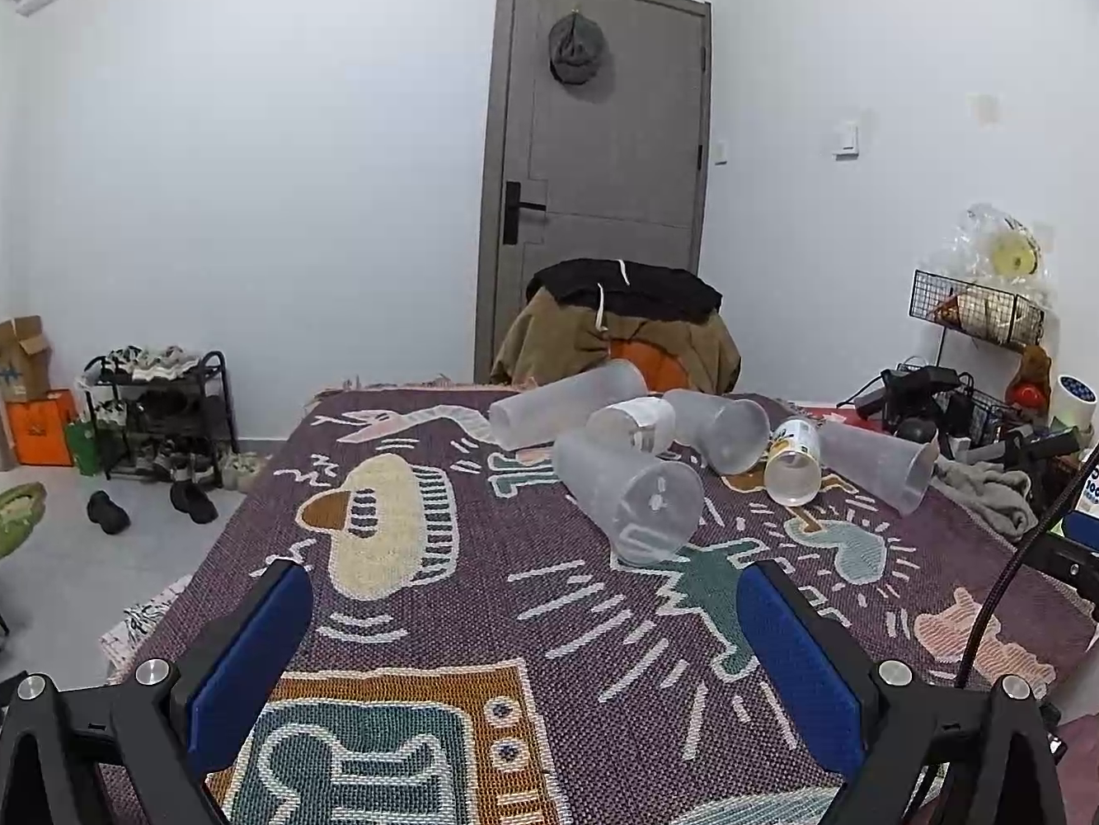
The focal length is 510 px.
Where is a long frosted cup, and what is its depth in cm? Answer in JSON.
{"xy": [565, 403], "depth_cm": 56.8}
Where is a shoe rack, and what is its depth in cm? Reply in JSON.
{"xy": [157, 409], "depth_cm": 157.4}
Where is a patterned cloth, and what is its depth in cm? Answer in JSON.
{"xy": [483, 635], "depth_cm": 30.0}
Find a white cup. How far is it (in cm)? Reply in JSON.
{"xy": [632, 421], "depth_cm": 50.2}
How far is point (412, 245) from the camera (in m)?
1.745
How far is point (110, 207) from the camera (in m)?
1.436
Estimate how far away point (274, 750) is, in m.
0.197
